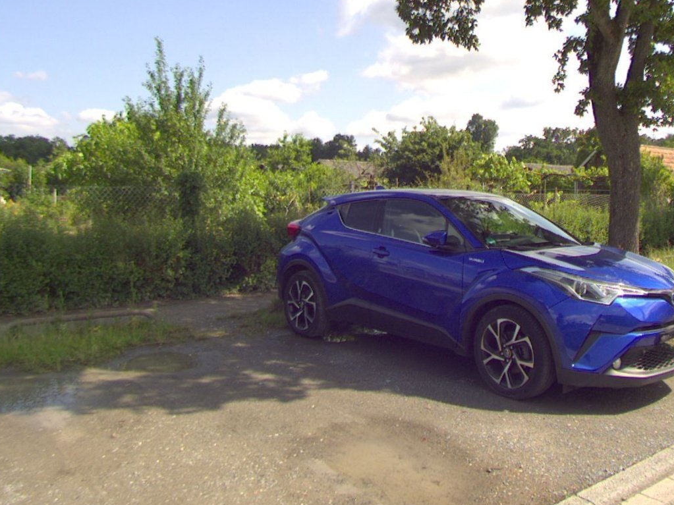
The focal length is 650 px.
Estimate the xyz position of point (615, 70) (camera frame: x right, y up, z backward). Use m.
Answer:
(3.28, 2.06, -7.42)

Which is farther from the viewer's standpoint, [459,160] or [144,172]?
[459,160]

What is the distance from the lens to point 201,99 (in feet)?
43.9

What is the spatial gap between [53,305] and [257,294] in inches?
106

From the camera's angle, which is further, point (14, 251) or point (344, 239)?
point (14, 251)

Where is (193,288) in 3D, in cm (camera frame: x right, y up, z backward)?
(-201, -47, -934)

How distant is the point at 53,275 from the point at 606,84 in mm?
6961

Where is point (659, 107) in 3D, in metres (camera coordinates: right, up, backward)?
(3.94, 1.70, -7.73)

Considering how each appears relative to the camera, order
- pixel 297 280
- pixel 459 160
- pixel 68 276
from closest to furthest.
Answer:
pixel 297 280, pixel 68 276, pixel 459 160

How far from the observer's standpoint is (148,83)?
12662 millimetres

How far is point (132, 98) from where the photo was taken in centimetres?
1329

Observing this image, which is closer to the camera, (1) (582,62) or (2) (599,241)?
(2) (599,241)

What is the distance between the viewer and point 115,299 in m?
8.65

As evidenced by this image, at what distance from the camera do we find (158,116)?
40.4 ft

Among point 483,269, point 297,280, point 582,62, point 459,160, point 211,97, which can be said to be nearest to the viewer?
point 483,269

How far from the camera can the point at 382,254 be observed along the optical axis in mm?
5917

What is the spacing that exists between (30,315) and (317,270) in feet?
11.6

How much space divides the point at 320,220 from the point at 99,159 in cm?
910

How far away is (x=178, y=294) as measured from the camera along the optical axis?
9114 millimetres

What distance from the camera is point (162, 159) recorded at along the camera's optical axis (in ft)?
40.7

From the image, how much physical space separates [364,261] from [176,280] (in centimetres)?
413

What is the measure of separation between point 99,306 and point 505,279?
5457mm

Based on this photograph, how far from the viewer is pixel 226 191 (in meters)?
14.3
